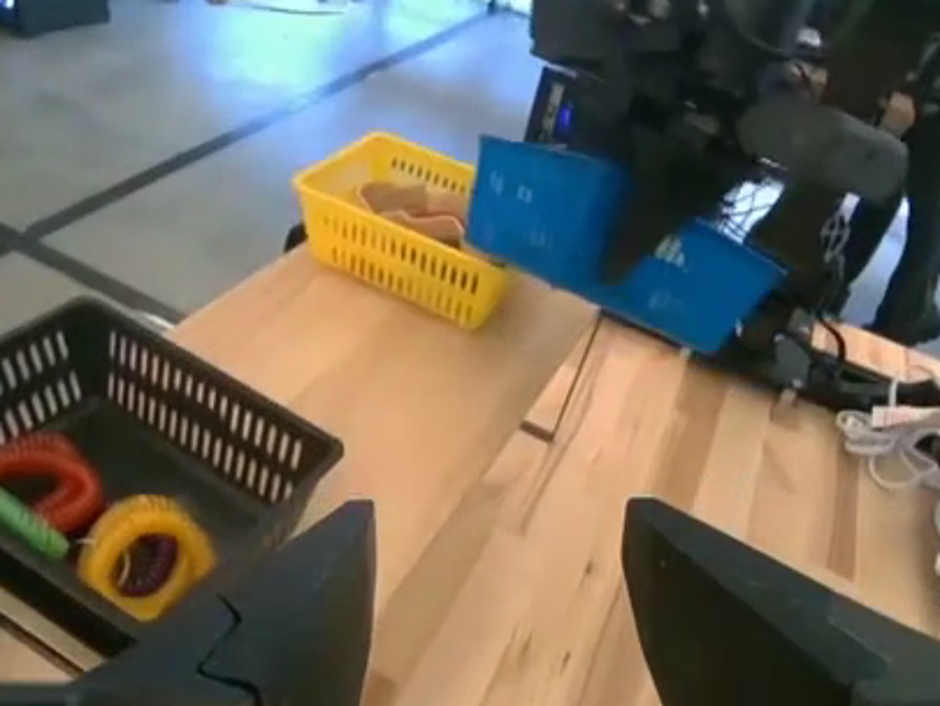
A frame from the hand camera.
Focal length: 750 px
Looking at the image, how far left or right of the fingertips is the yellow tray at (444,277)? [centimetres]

Left by 1.0 cm.

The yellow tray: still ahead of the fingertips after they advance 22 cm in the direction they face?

Yes.

